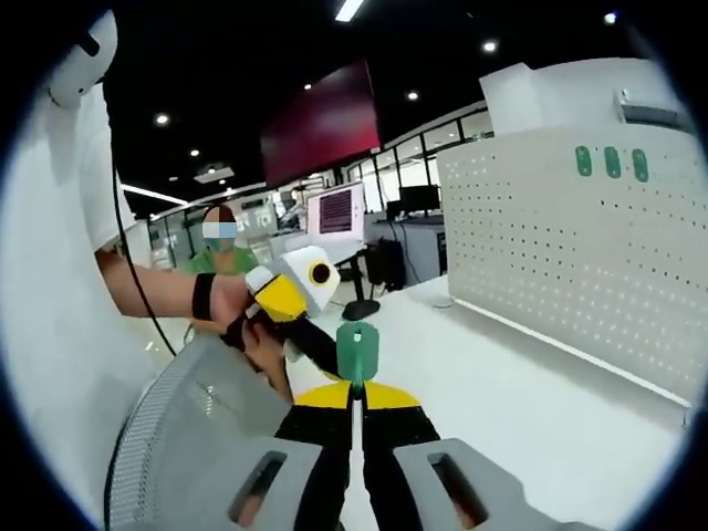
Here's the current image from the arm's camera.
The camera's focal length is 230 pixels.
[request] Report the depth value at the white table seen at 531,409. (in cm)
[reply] ~20.6 cm
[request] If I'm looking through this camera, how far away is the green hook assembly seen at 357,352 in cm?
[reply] ~12.8 cm
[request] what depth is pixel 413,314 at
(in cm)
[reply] ~53.9 cm
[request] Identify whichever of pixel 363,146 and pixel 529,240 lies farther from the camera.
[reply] pixel 363,146
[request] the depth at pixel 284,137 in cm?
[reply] ~78.7 cm
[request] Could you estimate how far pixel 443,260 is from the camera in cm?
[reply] ~219.4 cm
